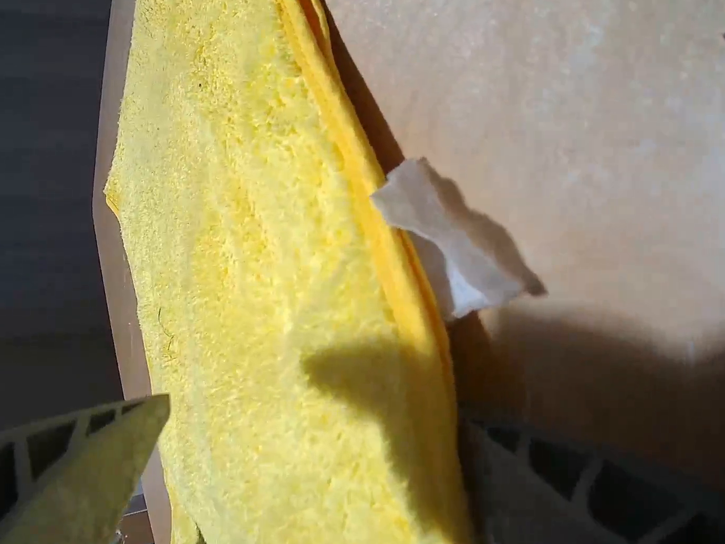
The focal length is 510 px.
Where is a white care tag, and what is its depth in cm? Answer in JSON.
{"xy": [454, 247], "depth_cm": 10.0}
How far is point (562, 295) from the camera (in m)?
0.088
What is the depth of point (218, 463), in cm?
20.7
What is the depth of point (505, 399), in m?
0.102
